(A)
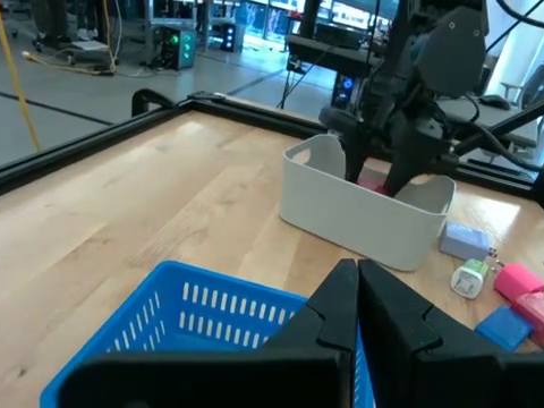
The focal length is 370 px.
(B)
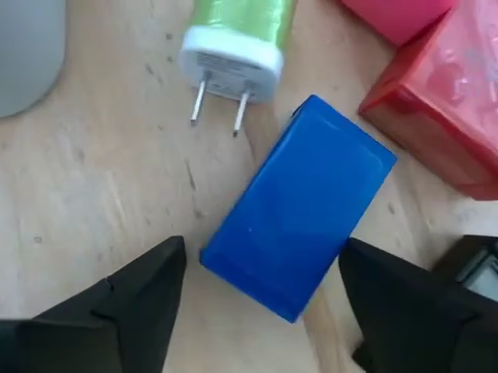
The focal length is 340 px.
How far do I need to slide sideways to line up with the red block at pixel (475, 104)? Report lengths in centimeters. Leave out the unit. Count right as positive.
6

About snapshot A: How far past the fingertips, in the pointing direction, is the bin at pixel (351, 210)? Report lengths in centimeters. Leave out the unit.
29

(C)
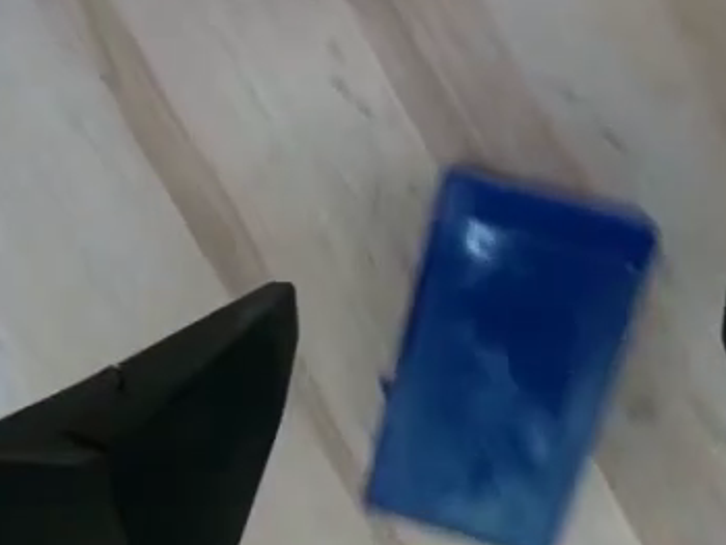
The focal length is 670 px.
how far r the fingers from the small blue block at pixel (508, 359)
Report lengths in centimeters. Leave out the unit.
1

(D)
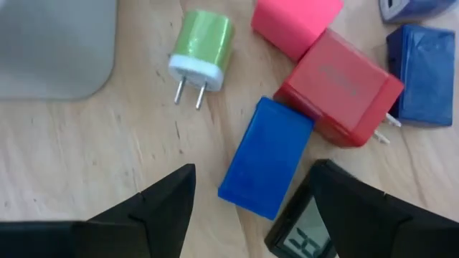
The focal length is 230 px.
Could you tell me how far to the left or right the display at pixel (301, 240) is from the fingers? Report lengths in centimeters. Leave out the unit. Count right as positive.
3

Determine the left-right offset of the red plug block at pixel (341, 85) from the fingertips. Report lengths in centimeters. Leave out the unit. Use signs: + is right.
5

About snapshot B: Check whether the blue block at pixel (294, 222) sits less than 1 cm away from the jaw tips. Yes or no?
No

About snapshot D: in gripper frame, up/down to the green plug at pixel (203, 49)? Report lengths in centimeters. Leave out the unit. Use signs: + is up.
5

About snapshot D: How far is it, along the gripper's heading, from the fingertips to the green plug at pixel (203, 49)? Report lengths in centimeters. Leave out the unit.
3

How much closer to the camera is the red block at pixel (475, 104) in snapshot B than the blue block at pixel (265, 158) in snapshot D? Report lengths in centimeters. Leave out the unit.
4

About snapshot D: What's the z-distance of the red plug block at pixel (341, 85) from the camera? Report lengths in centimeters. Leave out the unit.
13

